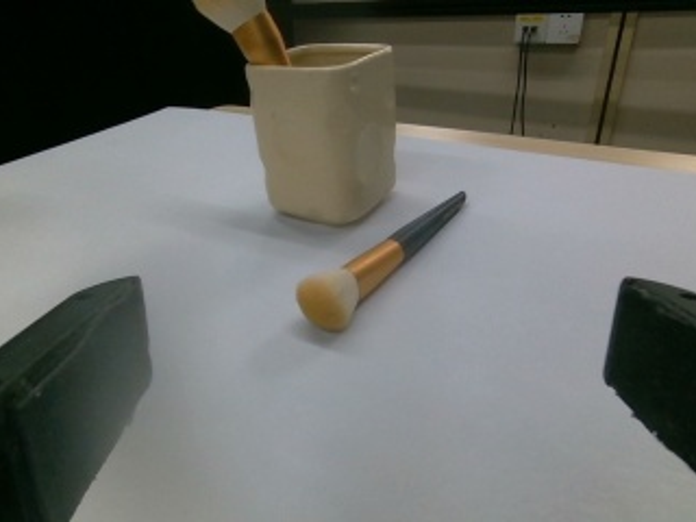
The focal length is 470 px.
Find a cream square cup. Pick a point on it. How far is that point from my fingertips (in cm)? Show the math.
Where the fingertips would meet: pixel (371, 287), depth ≈ 11.2 cm
Cream square cup: pixel (322, 131), depth ≈ 29.2 cm
Ahead = object depth − fingertip depth = 29.2 − 11.2 = 18.0 cm
Right of the fingertips ≈ -1.6 cm
Down from the fingertips ≈ -8.6 cm
Total distance = √(ahead² + right² + down²) = √(18.0² + (-1.6)² + (-8.6)²) = 20.0 cm
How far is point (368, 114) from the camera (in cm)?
30.3
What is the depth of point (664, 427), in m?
0.076
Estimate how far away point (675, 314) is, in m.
0.071
